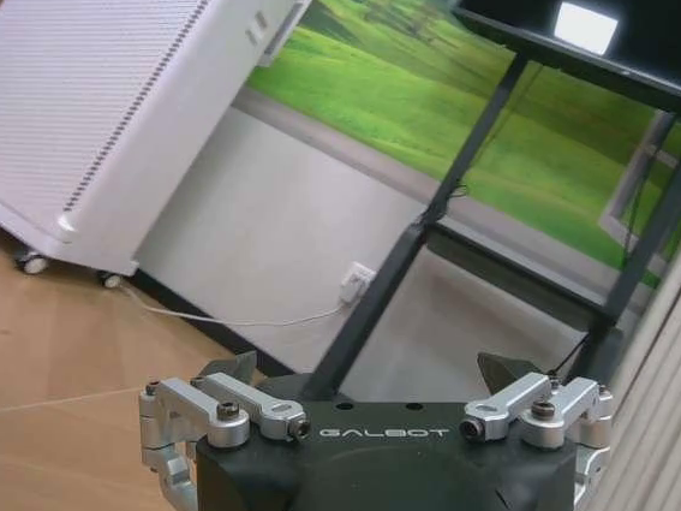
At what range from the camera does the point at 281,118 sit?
1.556m

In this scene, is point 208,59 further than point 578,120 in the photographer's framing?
No

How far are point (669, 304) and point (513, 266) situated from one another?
1.474ft

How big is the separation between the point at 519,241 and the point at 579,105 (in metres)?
0.457

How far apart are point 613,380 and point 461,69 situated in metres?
1.000

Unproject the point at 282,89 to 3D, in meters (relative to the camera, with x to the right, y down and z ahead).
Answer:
(-0.194, -0.557, 1.574)

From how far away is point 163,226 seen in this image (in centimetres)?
155.7

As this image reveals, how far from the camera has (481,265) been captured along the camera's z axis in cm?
115.7

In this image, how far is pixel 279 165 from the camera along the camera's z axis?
1.528m

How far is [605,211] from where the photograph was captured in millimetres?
1327

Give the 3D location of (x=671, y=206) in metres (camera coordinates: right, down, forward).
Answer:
(0.837, -0.125, 1.169)

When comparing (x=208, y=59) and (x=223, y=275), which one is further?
(x=223, y=275)

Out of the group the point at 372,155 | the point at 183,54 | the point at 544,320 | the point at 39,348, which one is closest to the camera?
the point at 39,348

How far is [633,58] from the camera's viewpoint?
3.741 ft

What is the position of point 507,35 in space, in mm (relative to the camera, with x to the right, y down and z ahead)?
(442, -583, 1231)

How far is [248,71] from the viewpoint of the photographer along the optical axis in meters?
1.352

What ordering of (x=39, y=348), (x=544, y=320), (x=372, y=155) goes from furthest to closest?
(x=372, y=155)
(x=544, y=320)
(x=39, y=348)

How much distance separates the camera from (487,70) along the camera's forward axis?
1462 millimetres

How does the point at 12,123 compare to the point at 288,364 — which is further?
the point at 288,364

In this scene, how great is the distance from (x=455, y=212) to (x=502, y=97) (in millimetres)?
345

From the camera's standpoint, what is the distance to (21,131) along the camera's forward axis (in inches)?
44.25

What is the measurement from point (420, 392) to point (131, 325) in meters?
0.790

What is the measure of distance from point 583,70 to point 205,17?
95.1 cm
